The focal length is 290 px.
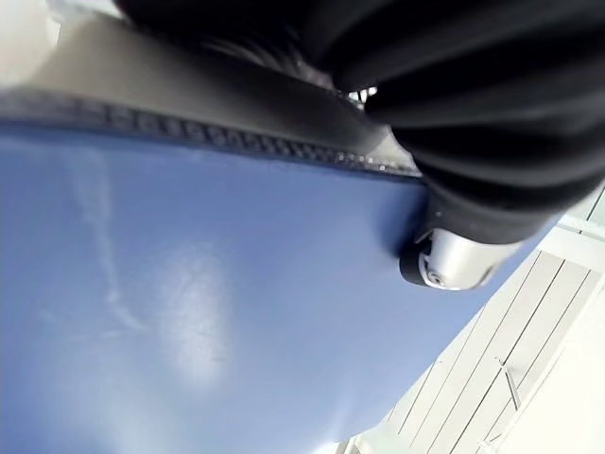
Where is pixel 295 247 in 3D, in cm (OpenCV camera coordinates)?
(-0.4, 0.3, 7.9)

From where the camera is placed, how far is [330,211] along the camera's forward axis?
0.251 ft

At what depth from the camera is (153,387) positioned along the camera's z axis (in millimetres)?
93

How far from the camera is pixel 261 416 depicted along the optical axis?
13.6 centimetres

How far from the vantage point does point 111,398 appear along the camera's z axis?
0.089 m

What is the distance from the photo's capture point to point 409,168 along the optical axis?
0.083m

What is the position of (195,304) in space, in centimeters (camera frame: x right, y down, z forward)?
(-3.2, 1.9, 7.8)

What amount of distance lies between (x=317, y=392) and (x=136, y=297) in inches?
4.17

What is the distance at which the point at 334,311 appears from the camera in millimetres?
105

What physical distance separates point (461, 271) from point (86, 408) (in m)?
0.122

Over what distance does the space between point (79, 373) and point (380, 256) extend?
0.094m

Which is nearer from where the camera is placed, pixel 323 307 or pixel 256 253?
pixel 256 253

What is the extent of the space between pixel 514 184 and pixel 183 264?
0.074m

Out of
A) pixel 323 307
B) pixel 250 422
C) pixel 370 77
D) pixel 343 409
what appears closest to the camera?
pixel 370 77

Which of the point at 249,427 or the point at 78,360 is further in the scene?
the point at 249,427

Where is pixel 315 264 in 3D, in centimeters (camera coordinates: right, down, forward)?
(0.1, 0.9, 8.6)

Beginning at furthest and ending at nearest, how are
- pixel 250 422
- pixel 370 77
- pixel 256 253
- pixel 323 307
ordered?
pixel 250 422 > pixel 323 307 > pixel 256 253 > pixel 370 77

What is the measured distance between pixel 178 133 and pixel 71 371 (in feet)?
0.234

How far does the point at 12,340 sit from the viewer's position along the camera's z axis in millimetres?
64

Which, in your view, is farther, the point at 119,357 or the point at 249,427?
the point at 249,427

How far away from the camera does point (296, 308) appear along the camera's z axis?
96 millimetres

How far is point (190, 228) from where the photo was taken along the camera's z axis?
0.064 metres

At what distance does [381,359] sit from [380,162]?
109 mm
